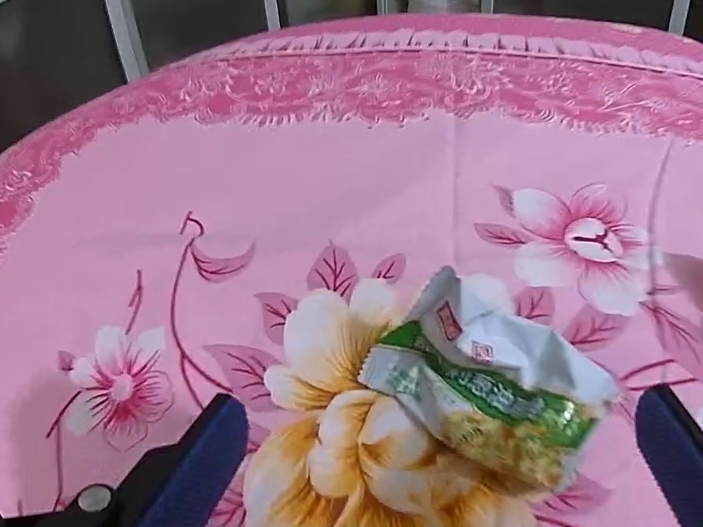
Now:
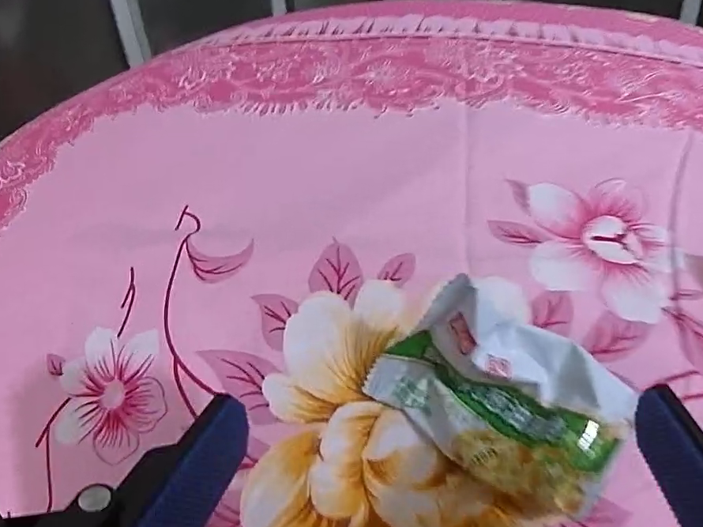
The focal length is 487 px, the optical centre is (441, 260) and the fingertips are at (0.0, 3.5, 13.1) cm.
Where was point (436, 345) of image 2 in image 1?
[425, 334]
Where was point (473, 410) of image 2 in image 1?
[460, 394]
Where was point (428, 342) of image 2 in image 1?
[418, 332]
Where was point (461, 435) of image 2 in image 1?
[449, 417]
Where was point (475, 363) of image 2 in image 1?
[460, 349]
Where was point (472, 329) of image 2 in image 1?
[457, 316]
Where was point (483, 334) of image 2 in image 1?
[468, 321]
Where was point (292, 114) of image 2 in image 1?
[289, 125]
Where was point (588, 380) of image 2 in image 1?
[566, 364]
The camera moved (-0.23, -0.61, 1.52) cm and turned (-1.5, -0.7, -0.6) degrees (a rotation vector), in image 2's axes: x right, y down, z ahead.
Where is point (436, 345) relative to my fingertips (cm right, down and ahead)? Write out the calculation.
In image 1: (425, 334)
Lens distortion: small
With the camera's turn undone = (425, 334) rotated by (1.5, 0.7, 0.6) degrees = (430, 321)
Parallax in y = 321 - 345 = -24 px
Pixels from centre = 321 - 260 = 61 px
Depth = (focal length · move down - pixels from centre · move ahead) / parallax = (487 · (-0.61) - 61 · 1.52) / (-24) = (-297.07 - 92.72) / (-24) = -389.79 / (-24) = 16.2 cm
Right of the camera = (x - centre x) · depth / focal length = (436 - 441) · 16.2 / 487 = -0.2 cm
Down from the camera = (y - centre y) · depth / focal length = (345 - 260) · 16.2 / 487 = 2.8 cm
From the fingertips = (right, down, depth) - fingertips = (-0.2, 2.8, 16.2) - (0.0, 3.5, 13.1) = (-0.2, -0.7, 3.1) cm
Between the fingers? no
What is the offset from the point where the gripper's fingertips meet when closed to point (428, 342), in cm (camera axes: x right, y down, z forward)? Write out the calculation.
In image 1: (418, 332)
Lens distortion: small
With the camera's turn undone = (418, 332) rotated by (1.5, 0.7, 0.6) degrees = (423, 319)
Parallax in y = 319 - 342 = -23 px
Pixels from centre = 319 - 260 = 59 px
Depth = (focal length · move down - pixels from centre · move ahead) / parallax = (487 · (-0.61) - 59 · 1.52) / (-23) = (-297.07 - 89.68) / (-23) = -386.75 / (-23) = 16.8 cm
Right of the camera = (x - centre x) · depth / focal length = (428 - 441) · 16.8 / 487 = -0.4 cm
Down from the camera = (y - centre y) · depth / focal length = (342 - 260) · 16.8 / 487 = 2.8 cm
From the fingertips = (right, down, depth) - fingertips = (-0.4, 2.8, 16.8) - (0.0, 3.5, 13.1) = (-0.4, -0.7, 3.7) cm
Between the fingers? no
